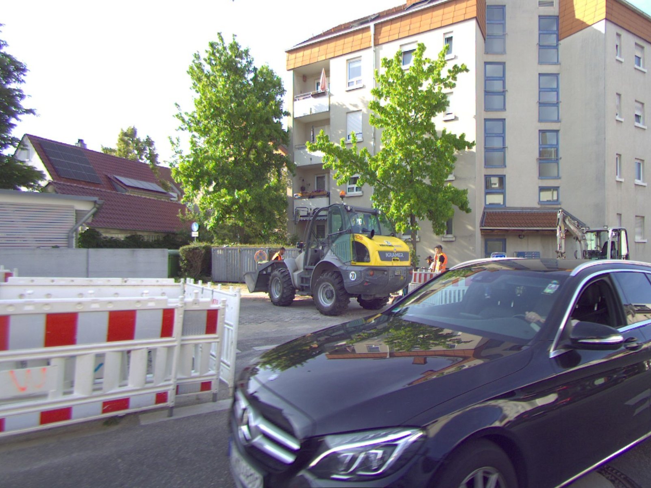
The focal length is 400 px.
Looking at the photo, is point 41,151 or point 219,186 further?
point 41,151

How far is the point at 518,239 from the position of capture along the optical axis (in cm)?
1964

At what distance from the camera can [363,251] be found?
367 inches

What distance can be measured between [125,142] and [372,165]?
33.5 metres

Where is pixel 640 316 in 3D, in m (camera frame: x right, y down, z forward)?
(2.36, 0.52, 2.84)

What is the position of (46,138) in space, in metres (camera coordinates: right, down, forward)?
(-19.23, -7.05, 29.24)

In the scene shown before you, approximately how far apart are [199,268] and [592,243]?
17036mm

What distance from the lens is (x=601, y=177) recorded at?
1766cm

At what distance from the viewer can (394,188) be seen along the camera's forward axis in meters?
16.7

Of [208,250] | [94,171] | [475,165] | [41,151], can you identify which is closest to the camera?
[475,165]

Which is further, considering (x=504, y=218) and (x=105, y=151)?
(x=105, y=151)

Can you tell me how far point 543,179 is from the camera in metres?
19.6

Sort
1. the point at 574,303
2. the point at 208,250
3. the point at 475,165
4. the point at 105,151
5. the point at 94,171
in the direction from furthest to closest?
the point at 105,151 → the point at 94,171 → the point at 208,250 → the point at 475,165 → the point at 574,303

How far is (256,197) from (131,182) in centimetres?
1778

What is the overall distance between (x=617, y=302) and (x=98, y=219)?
72.5 ft

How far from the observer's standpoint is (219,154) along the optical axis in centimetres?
2001

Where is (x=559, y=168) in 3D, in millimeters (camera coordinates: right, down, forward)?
(11833, -3698, 19467)

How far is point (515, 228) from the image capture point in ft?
61.7

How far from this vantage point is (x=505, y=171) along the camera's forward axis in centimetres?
1969

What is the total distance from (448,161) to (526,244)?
653 centimetres

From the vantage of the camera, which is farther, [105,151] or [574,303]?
[105,151]

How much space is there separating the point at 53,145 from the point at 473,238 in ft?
94.6

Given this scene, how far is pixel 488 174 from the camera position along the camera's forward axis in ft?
68.6
